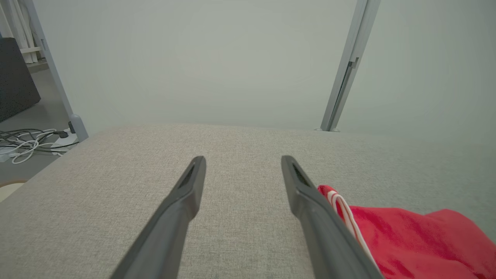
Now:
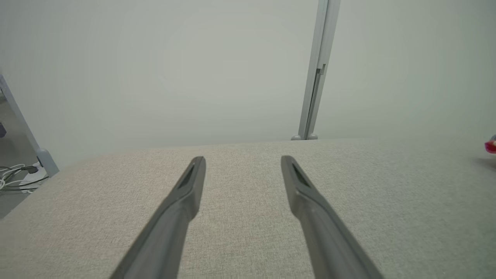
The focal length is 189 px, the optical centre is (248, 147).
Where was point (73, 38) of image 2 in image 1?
[114, 9]
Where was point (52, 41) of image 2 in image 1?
[93, 11]
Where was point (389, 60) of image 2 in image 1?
[427, 59]
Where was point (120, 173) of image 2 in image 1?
[152, 140]
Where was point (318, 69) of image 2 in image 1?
[351, 62]
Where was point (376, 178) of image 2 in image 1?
[400, 173]
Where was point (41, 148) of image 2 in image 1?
[74, 114]
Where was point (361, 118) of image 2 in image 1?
[388, 117]
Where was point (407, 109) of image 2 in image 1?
[438, 113]
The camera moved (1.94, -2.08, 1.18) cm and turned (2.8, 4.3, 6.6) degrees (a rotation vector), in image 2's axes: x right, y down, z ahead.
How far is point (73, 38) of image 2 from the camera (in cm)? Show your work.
In image 1: (114, 9)
Lens distortion: too large to triangulate
Depth by eye ≈ 52.2 cm
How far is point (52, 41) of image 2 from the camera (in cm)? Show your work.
In image 1: (93, 11)
Lens distortion: too large to triangulate
Depth by eye ≈ 51.6 cm
